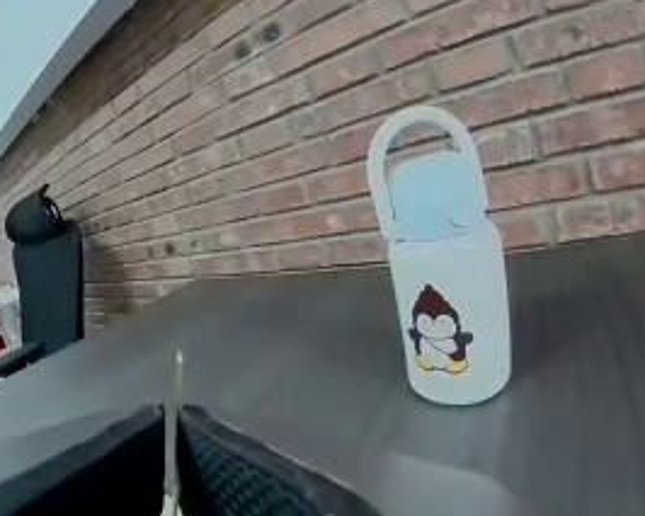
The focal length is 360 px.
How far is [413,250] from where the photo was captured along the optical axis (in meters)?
0.28

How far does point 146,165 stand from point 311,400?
0.75 metres

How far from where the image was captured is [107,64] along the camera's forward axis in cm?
76.7

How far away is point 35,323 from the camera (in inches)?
39.03

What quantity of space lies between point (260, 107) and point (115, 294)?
0.84m

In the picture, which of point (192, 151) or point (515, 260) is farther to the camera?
point (192, 151)

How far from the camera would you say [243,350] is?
463 millimetres

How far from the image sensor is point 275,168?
0.68m

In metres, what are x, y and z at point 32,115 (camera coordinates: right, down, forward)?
(-1.002, -0.521, 0.960)

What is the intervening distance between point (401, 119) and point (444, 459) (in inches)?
9.23

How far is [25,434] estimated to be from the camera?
1.012ft

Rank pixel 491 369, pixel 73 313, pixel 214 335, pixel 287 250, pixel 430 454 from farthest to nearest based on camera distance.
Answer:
pixel 73 313 > pixel 287 250 > pixel 214 335 > pixel 491 369 > pixel 430 454

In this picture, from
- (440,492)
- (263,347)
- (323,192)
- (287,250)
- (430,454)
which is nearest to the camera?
(440,492)

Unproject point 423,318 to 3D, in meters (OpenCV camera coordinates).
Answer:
(0.075, 0.044, 0.285)

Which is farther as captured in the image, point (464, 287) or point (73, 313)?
point (73, 313)

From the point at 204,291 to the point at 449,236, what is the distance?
59.6 cm

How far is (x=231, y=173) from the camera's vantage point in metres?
0.73

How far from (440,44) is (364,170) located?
0.22m

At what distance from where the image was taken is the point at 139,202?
888mm

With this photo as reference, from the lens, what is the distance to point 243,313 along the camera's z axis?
591 millimetres

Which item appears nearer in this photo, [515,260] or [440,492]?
[440,492]

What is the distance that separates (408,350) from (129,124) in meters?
0.85

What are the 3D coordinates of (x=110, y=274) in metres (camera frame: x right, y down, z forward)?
(-0.690, 0.069, 1.072)
